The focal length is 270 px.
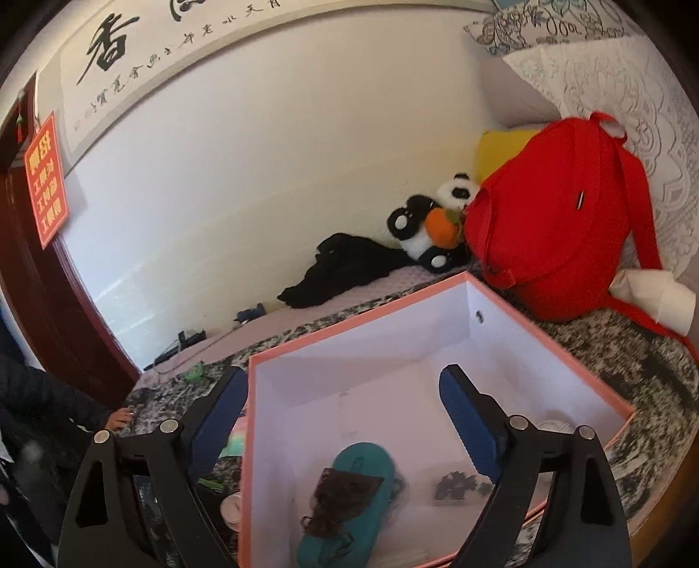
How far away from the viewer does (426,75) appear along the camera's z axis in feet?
1.958

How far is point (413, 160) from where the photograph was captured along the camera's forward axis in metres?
0.722

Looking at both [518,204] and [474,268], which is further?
[474,268]

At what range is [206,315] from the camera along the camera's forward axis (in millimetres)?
848

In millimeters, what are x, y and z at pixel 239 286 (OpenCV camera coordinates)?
(-326, -31, 822)

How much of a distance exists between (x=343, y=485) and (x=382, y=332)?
0.222m

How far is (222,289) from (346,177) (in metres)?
0.523

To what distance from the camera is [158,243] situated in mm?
722

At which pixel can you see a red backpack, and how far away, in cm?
(555, 219), 34.7 cm

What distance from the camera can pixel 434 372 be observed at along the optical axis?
39.7cm

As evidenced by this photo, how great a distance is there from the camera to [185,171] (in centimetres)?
64.7

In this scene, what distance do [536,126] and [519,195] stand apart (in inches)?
13.66

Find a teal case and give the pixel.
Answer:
[367,459]

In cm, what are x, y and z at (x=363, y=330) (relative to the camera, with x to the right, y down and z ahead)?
(3.2, 4.9, 37.8)

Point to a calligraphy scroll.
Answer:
(131, 53)

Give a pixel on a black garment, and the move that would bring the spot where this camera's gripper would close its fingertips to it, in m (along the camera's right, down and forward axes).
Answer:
(345,267), offset (0.013, -0.115, 0.603)

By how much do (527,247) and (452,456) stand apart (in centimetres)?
36.2

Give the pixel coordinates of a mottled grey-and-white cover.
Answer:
[612,350]

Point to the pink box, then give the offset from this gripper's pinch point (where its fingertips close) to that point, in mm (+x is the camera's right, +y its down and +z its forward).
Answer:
(437, 306), offset (143, -21, 254)

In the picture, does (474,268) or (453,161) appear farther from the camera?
(453,161)

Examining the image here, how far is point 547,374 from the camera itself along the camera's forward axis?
0.226 m

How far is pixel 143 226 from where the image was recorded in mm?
689

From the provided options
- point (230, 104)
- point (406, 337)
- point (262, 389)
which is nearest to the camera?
point (262, 389)
